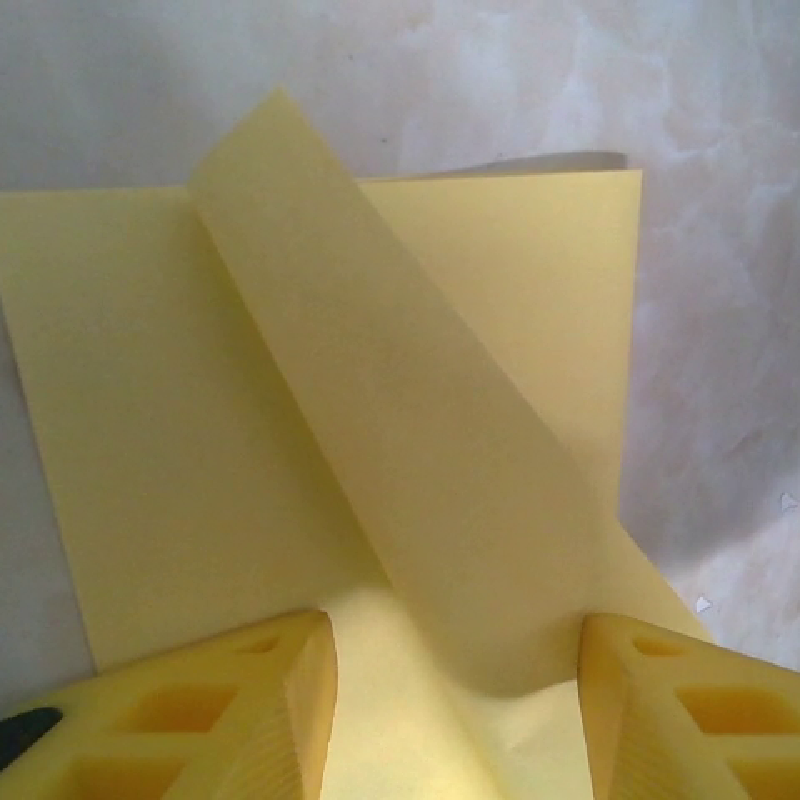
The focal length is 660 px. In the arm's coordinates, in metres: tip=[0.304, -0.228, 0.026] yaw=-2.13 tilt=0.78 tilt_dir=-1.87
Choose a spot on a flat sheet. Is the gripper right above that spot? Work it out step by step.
Flat sheet: at (144, 434)
Where the gripper would land: (454, 644)
Gap right in the picture ~ -0.034 m
Gap up in the picture ~ 0.037 m
Picture right, in the arm's axes = (cos(yaw), sin(yaw)) = (cos(-2.13), sin(-2.13)) = (-0.531, -0.848)
Picture up, in the arm's axes = (-sin(yaw), cos(yaw)) = (0.848, -0.531)
Move = gap right * picture right + gap up * picture up = -0.034 * (-0.531, -0.848) + 0.037 * (0.848, -0.531) = (0.049, 0.009) m
Goal = tip + move = (0.304, -0.228) + (0.049, 0.009) = (0.353, -0.219) m
Length of the move = sqrt(0.049**2 + 0.009**2) = 0.050 m
Lined up (within 0.02 m)? 0.050 >= 0.02, so no
